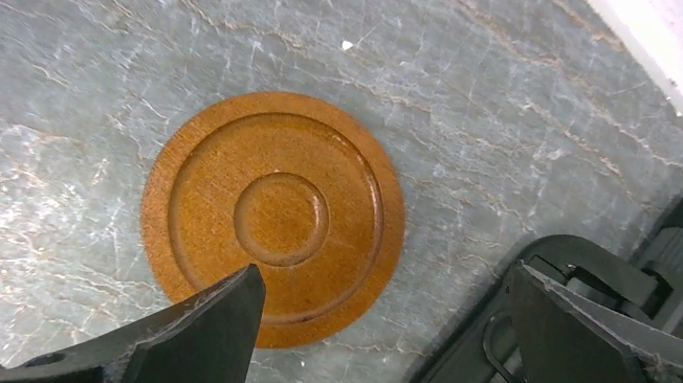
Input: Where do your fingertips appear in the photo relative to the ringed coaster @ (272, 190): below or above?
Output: below
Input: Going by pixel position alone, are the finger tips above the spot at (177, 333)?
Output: yes
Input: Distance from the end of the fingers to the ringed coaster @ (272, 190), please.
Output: ~7 centimeters
